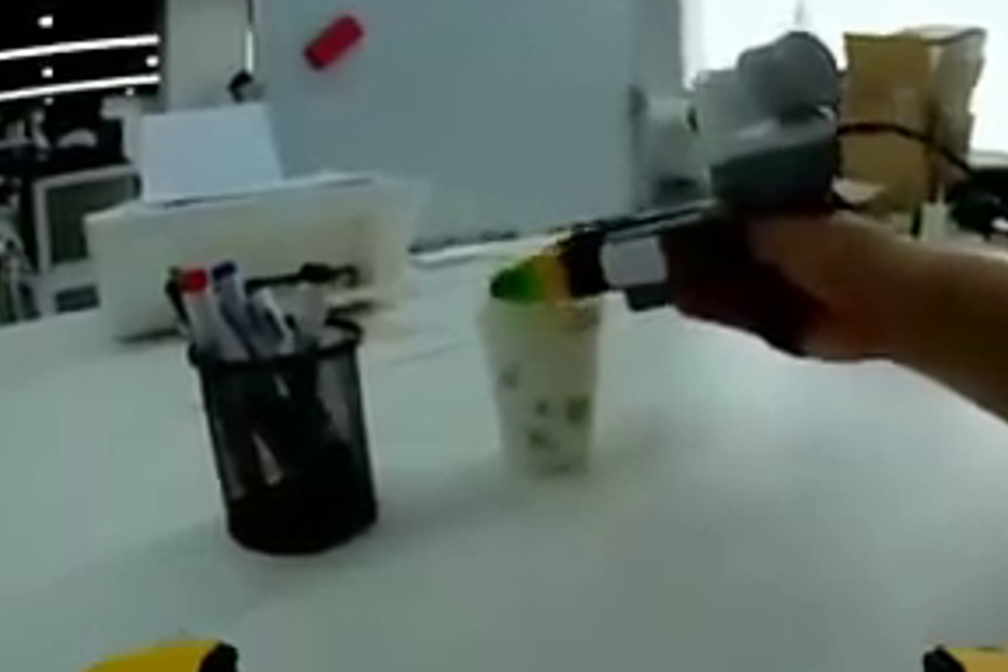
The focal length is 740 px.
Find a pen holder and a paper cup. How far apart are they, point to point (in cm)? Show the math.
Pen holder: at (285, 425), depth ≈ 31.4 cm
Paper cup: at (544, 348), depth ≈ 38.2 cm
Difference across the image ≈ 12.0 cm
Depth difference = 38.2 - 31.4 = 6.8 cm
Distance = sqrt(difference across the image^2 + depth difference^2) = sqrt(12.0^2 + 6.8^2) = 13.8 cm
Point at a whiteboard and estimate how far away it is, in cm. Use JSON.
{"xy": [481, 85], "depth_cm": 140.1}
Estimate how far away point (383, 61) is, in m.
1.258
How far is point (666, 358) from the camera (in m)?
0.621
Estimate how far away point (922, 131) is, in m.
1.477
